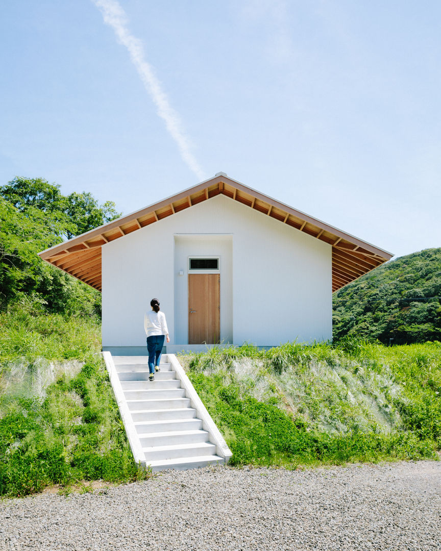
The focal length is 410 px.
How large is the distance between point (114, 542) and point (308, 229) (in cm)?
921

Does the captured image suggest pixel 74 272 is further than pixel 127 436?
Yes

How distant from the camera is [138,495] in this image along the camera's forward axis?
505 centimetres

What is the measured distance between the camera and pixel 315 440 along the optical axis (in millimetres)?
6930

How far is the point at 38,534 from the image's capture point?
4.18 m

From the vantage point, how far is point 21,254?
19.0 meters

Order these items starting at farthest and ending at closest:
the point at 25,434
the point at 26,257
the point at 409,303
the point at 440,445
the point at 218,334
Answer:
the point at 409,303 > the point at 26,257 > the point at 218,334 > the point at 440,445 > the point at 25,434

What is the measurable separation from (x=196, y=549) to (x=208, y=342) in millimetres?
7985

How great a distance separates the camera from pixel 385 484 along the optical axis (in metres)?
5.52

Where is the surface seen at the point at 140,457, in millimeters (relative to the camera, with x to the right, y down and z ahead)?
(-1149, 2617, 5895)

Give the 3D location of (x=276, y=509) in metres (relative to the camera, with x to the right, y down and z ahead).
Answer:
(0.63, 2.65, 4.64)

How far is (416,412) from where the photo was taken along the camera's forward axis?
8.27 m

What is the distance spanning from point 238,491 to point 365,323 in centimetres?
3033

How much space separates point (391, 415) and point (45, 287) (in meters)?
21.5

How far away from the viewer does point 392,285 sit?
113ft

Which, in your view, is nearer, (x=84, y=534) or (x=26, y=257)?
(x=84, y=534)

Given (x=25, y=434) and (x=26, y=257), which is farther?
(x=26, y=257)

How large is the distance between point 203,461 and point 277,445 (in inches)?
49.9

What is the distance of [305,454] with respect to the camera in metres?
6.53

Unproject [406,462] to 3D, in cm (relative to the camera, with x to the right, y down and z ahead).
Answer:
(303, 305, 668)

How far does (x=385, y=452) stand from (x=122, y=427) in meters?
4.42

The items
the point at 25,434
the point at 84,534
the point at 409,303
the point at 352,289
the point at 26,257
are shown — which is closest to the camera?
the point at 84,534

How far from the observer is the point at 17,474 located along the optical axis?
5.41 m
